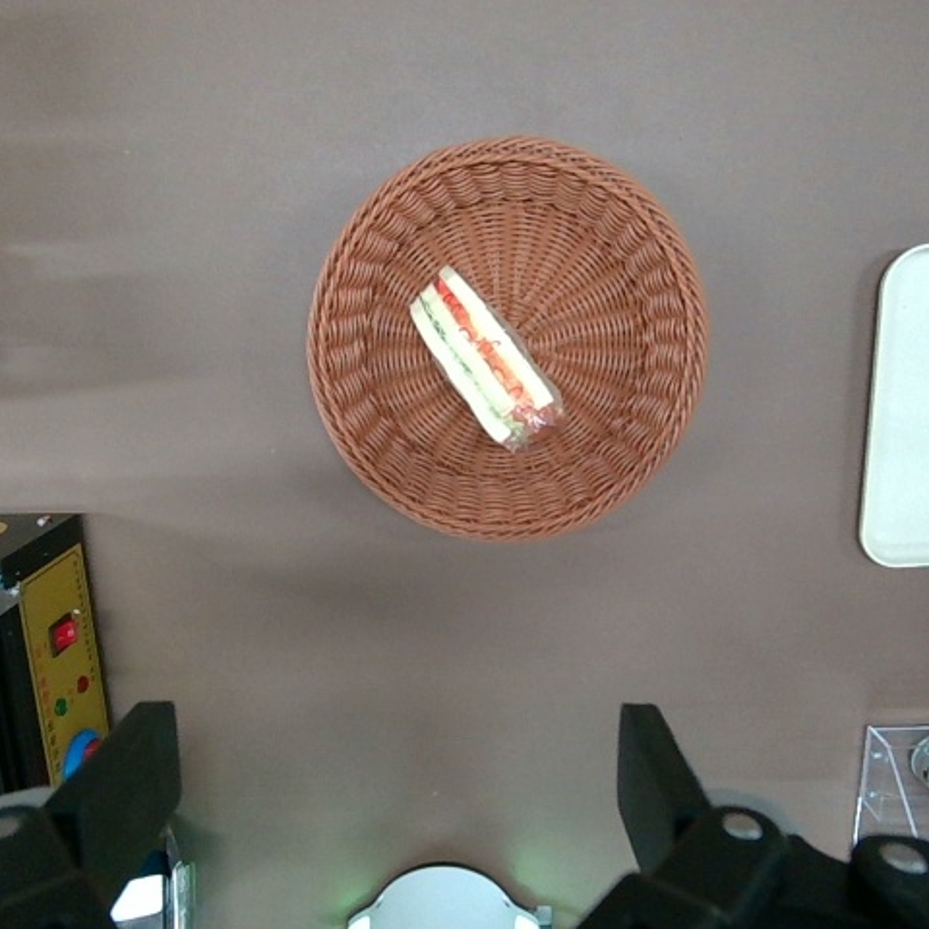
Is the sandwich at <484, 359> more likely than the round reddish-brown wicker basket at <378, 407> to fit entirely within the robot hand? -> yes
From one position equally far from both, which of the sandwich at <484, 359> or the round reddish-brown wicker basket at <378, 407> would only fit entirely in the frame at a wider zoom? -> the round reddish-brown wicker basket
